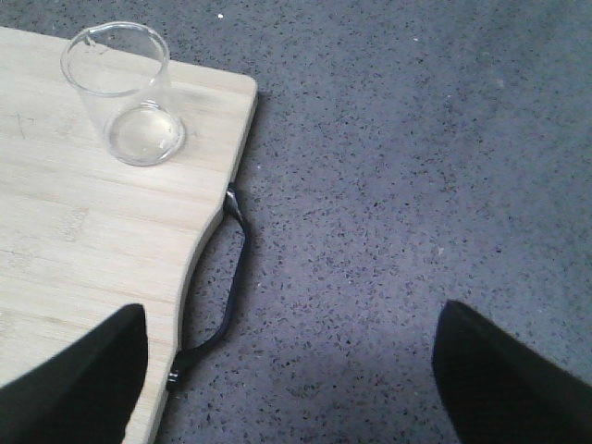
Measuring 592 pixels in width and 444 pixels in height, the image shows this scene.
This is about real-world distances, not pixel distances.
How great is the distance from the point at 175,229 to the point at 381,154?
0.142m

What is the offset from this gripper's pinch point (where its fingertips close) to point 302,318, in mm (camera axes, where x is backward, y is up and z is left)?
(-121, -24, -1)

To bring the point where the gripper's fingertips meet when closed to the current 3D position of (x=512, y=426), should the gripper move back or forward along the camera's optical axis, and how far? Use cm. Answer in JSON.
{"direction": "back", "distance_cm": 3.3}

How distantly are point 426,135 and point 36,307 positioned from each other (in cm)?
25.0

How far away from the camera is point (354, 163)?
0.293 metres

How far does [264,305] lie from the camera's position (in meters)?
0.240

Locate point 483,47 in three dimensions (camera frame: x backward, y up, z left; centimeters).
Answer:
(-36.0, 13.0, -14.5)

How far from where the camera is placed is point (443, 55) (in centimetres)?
35.1

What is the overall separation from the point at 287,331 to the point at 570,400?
17.1 centimetres

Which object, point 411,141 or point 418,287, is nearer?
point 418,287

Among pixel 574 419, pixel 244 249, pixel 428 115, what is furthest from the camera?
pixel 428 115

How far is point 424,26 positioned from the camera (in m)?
0.367

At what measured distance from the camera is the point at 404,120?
0.315 metres

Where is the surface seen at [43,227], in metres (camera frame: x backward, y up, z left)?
(-0.234, -0.007, 0.131)

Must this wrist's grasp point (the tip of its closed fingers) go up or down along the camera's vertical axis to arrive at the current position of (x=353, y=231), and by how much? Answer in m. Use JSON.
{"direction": "up", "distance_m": 0.020}

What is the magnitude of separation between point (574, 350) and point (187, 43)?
31.5 cm

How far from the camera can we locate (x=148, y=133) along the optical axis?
0.262m

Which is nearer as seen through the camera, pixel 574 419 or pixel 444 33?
pixel 574 419

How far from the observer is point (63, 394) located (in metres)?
0.076

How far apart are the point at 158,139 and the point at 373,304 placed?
15.4cm

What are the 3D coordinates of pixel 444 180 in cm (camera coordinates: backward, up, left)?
(-29.2, 2.0, -9.3)

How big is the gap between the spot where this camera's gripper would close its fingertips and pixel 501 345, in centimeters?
4.8

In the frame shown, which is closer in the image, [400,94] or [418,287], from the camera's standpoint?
[418,287]

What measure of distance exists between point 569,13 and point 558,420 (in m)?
0.427

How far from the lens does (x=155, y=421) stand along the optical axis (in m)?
0.196

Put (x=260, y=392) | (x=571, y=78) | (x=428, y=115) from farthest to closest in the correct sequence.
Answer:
1. (x=571, y=78)
2. (x=428, y=115)
3. (x=260, y=392)

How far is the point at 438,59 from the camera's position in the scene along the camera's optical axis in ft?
1.144
